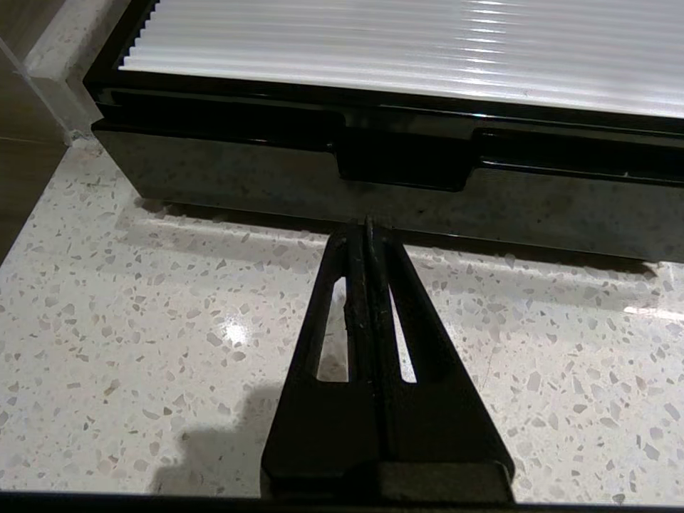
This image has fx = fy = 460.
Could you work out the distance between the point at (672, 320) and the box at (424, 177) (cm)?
11.2 cm.
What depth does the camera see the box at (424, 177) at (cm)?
15.6 cm.
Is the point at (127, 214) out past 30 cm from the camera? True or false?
False.
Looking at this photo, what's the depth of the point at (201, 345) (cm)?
17.6 cm.
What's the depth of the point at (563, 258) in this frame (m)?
0.191 m.
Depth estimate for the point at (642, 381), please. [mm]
168 mm.
